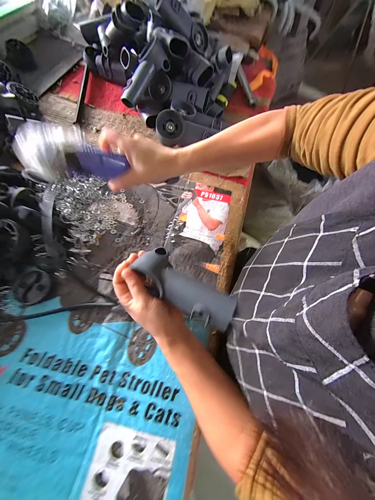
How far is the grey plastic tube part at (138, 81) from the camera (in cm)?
48.0
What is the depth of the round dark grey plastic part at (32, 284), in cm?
31.9
